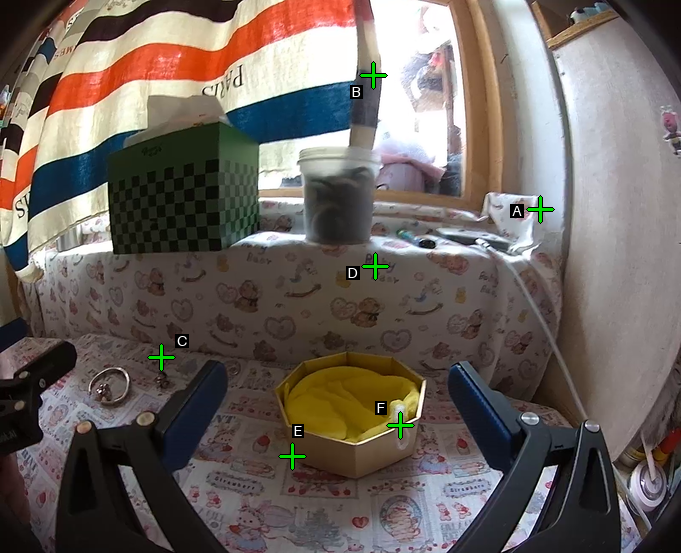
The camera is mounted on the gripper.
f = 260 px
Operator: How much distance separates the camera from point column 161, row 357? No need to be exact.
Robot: Roughly 27 cm
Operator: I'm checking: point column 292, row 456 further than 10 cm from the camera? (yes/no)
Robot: Yes
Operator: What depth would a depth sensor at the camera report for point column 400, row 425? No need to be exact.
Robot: Roughly 15 cm
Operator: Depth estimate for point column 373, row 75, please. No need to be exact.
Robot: Roughly 20 cm
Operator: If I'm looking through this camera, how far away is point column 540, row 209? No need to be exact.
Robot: Roughly 26 cm
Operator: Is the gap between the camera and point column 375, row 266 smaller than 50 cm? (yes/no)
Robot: Yes
